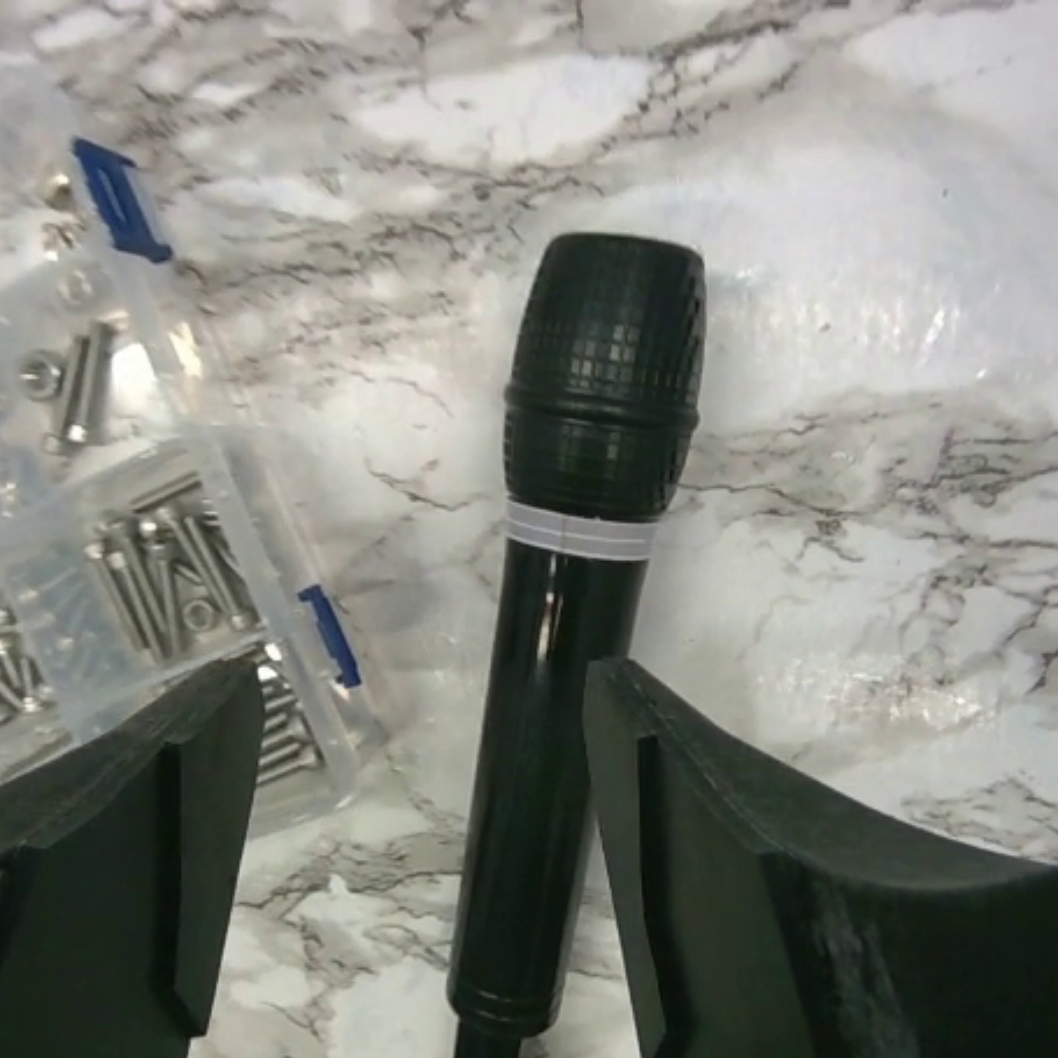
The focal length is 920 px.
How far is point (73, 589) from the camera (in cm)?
26.7
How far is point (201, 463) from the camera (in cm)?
22.7
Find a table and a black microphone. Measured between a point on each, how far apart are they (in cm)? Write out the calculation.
Table: pixel (942, 489), depth ≈ 22.4 cm
Black microphone: pixel (582, 535), depth ≈ 20.6 cm
Gap across the image ≈ 9.3 cm
Depth gap = 22.4 - 20.6 = 1.8 cm
Straight-line distance = √(gap across the image² + depth gap²) = √(9.3² + 1.8²) = 9.5 cm
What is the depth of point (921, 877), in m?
0.061
